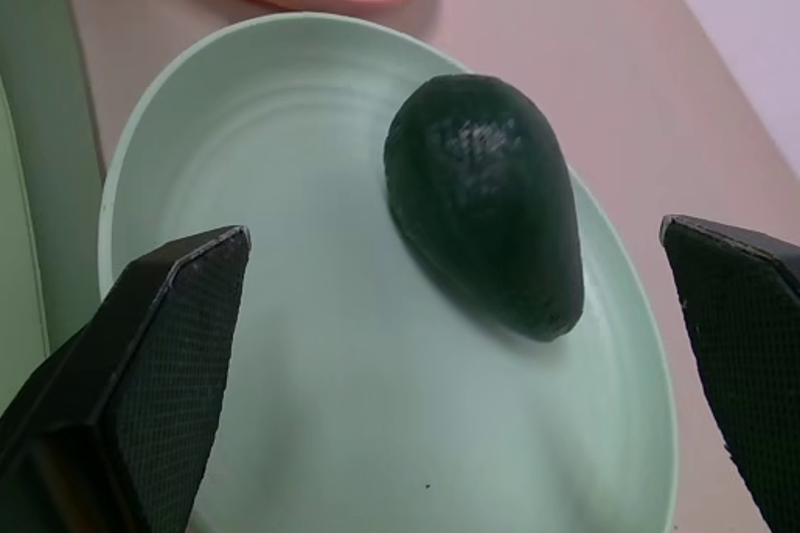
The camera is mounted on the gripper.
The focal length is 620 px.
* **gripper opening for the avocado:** 2.1in
